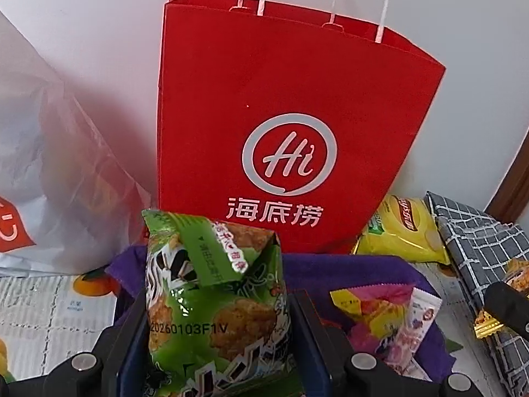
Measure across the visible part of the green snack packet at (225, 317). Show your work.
Actual size ~ 4.1 cm
Opposite edges: (148, 316), (289, 318)
Size in the image = sqrt((289 - 148)**2 + (318 - 316)**2) = 141 px
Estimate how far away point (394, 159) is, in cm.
28.5
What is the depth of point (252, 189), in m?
0.309
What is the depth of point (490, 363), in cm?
30.1
